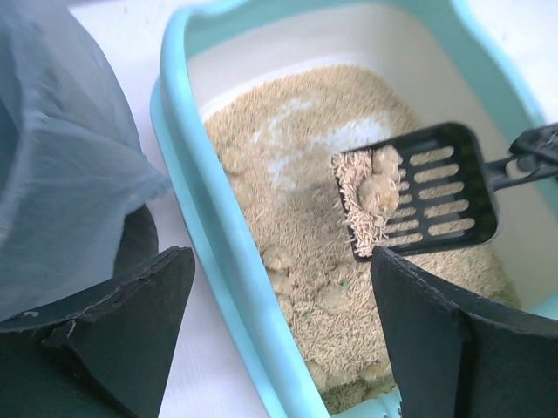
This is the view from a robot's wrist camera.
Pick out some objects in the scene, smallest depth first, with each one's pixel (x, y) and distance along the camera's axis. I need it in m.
1. gray plastic bag: [73, 165], 0.136 m
2. teal litter box: [434, 54], 0.366 m
3. beige litter clump: [275, 144], 0.422 m

